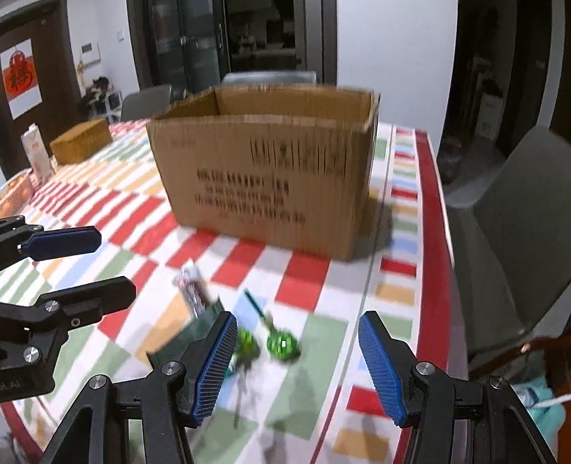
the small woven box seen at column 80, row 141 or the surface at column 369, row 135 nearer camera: surface at column 369, row 135
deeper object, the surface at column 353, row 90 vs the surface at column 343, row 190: surface at column 353, row 90
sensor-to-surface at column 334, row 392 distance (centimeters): 18.0
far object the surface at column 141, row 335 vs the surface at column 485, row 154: surface at column 485, row 154
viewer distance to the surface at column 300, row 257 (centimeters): 29.1
